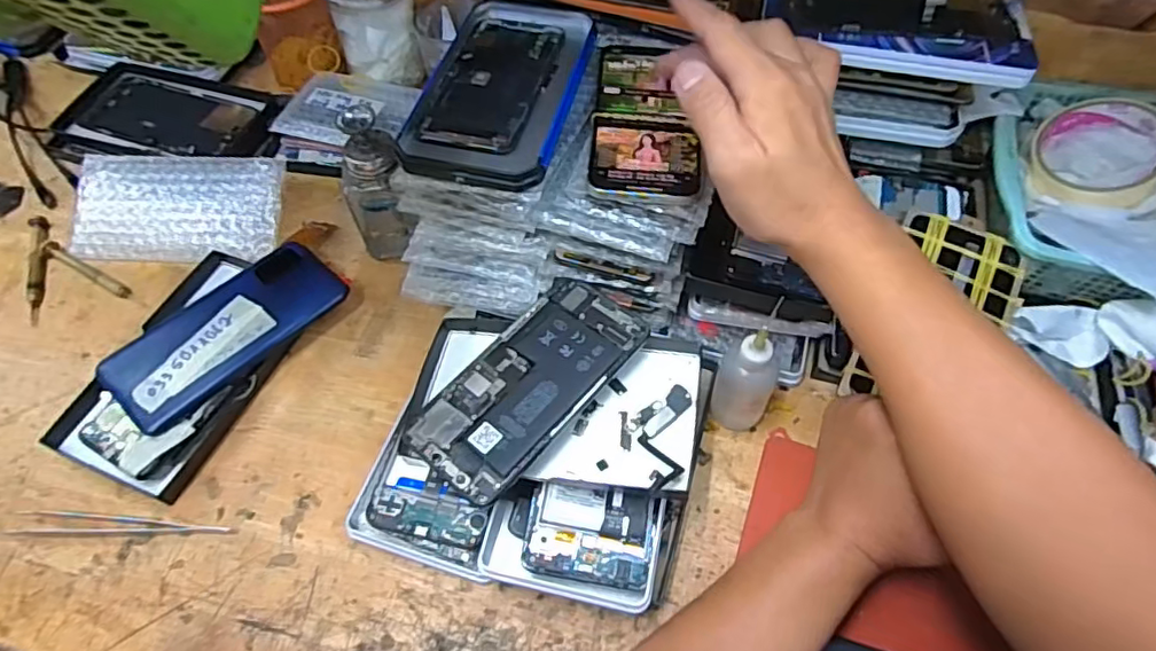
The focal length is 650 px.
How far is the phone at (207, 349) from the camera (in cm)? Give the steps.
Opposite edges: (121, 407), (322, 262)
Physical span across the line of sight ≈ 18.1 cm
Span in the image = √((322 − 121)² + (407 − 262)²) = 248 px
Depth = focal length × physical span ÷ span in the image = 650 × 18.1 ÷ 248 = 47.4 cm
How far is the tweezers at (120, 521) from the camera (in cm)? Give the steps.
Opposite edges: (7, 530), (236, 530)
Physical span across the line of sight ≈ 14.5 cm
Span in the image = 236 − 7 = 229 px
Depth = focal length × physical span ÷ span in the image = 650 × 14.5 ÷ 229 = 41.2 cm
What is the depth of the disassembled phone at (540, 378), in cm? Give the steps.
Opposite edges: (606, 297), (437, 475)
Physical span across the line of sight ≈ 15.5 cm
Span in the image = √((606 − 437)² + (475 − 297)²) = 245 px
Depth = focal length × physical span ÷ span in the image = 650 × 15.5 ÷ 245 = 41.1 cm
